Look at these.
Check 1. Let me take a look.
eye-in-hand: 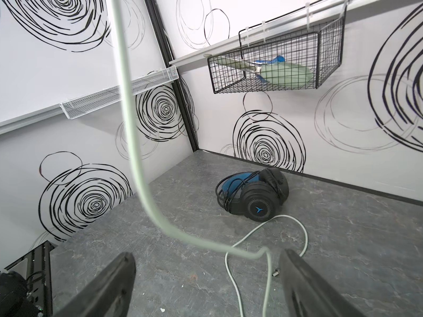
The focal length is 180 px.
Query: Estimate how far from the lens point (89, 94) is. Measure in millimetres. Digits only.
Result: 622
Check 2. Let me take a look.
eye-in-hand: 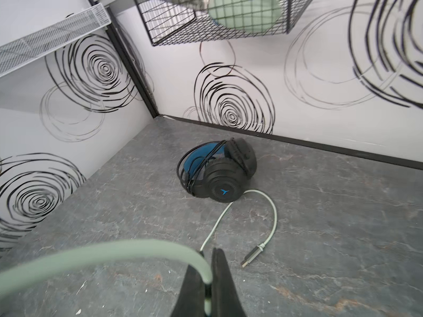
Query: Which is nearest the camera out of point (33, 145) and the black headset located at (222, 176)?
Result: black headset located at (222, 176)
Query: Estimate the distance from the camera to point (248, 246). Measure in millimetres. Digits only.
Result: 356
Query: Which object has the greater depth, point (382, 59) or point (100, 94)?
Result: point (100, 94)
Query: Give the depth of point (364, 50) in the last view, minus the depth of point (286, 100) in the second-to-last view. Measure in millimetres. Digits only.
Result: -242
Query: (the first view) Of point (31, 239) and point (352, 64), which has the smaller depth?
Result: point (352, 64)
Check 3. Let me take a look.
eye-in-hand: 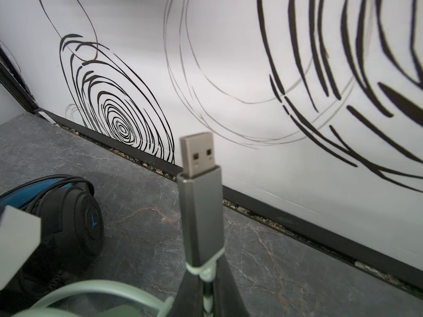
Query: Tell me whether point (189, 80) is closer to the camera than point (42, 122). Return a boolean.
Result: True
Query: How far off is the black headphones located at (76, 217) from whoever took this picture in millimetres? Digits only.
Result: 193
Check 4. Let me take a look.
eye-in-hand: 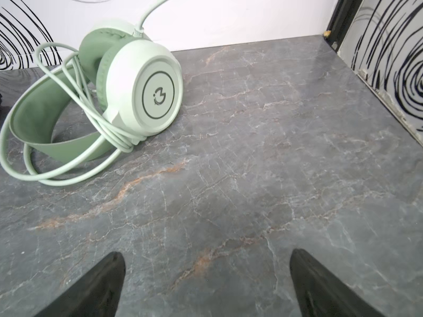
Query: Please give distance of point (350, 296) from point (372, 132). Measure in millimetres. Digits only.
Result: 230
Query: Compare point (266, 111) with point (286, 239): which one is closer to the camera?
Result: point (286, 239)
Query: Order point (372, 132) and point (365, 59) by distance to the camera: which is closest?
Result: point (372, 132)
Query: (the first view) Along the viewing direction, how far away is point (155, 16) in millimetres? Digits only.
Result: 749
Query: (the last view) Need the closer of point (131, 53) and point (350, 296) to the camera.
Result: point (350, 296)
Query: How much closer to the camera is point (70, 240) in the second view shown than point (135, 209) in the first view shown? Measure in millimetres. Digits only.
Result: 185
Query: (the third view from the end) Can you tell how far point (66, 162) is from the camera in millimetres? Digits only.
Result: 640
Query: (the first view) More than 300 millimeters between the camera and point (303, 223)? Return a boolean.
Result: True
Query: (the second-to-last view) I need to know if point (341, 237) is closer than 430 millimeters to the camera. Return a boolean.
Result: True
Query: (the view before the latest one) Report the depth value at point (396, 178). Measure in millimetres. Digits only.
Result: 175
